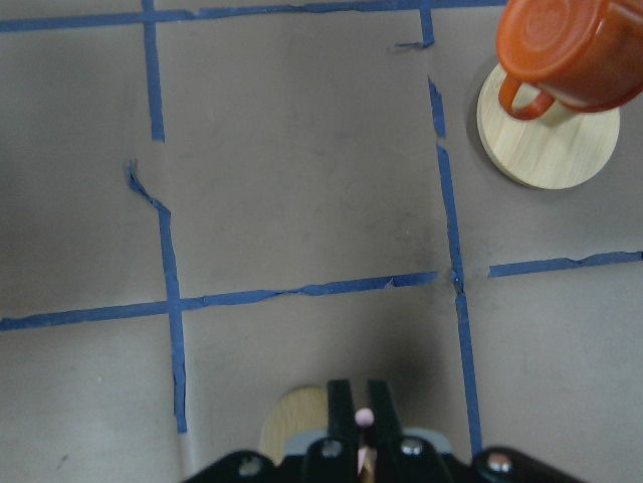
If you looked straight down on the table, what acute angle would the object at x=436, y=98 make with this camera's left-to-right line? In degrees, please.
~84°.

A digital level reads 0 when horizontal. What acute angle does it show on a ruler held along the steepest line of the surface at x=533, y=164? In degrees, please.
~1°.

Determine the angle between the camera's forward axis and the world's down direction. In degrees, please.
~5°.

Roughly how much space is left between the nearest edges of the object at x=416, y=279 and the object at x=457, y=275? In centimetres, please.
~1.2 cm.

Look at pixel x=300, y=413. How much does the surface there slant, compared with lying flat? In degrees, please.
~89°.

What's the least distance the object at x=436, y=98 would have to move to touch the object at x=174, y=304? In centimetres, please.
~23.3 cm.

